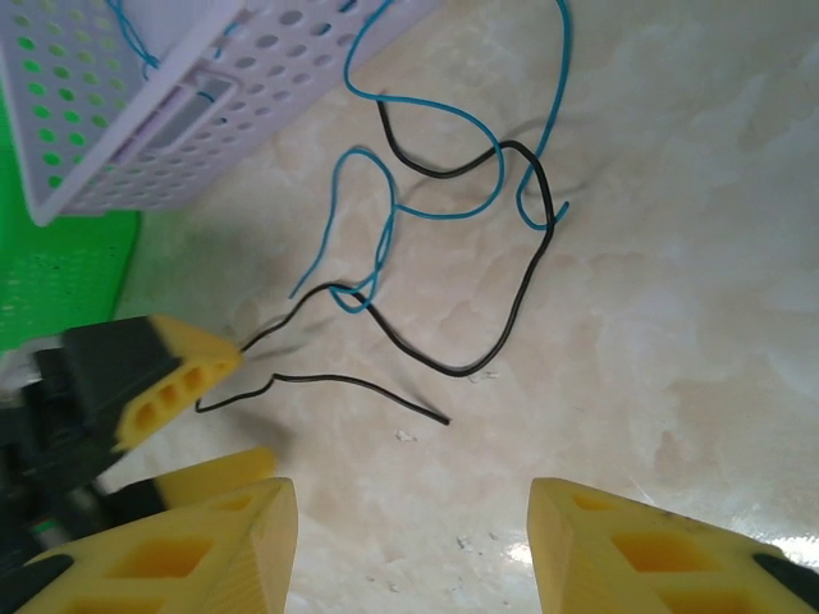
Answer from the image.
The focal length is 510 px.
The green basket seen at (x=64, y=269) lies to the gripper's left.
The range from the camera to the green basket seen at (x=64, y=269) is 13.1 inches.
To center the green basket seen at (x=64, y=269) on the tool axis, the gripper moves 9.1 inches left and 1.8 inches down.
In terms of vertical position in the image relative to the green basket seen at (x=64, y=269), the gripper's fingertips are further down.
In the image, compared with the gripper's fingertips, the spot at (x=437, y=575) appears lower.
